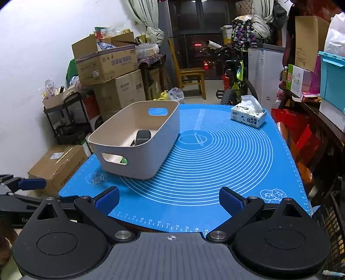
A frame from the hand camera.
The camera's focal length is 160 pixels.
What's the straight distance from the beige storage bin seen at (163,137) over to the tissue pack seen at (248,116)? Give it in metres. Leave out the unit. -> 0.362
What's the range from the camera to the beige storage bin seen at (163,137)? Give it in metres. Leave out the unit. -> 0.424
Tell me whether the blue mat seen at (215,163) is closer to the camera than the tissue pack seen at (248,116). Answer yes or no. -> yes
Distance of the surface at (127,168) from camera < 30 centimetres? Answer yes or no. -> no
